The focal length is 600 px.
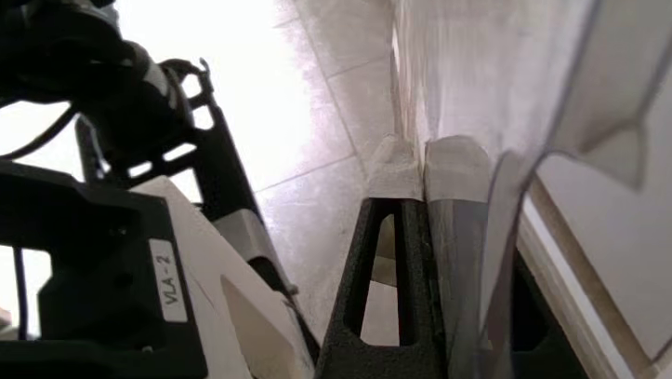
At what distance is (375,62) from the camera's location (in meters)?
1.806

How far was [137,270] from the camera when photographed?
0.228 m

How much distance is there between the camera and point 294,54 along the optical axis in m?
1.939

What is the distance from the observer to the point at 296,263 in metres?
1.530

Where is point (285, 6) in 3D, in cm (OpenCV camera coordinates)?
(-17.1, -63.3, 207.4)

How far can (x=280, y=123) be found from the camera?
1803 mm

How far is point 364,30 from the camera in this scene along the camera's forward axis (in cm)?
189.7

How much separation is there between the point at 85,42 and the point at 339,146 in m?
1.271

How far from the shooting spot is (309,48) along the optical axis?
1.933 meters

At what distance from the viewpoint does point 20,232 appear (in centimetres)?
22.4

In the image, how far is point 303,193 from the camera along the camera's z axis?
64.74 inches

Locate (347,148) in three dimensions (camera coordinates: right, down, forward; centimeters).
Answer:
(3.3, -11.6, 168.4)

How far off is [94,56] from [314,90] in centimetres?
139.7

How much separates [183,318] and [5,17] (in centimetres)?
28.6

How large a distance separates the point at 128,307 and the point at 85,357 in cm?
3.5

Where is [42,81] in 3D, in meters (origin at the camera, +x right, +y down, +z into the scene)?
(-0.212, -0.078, 0.444)
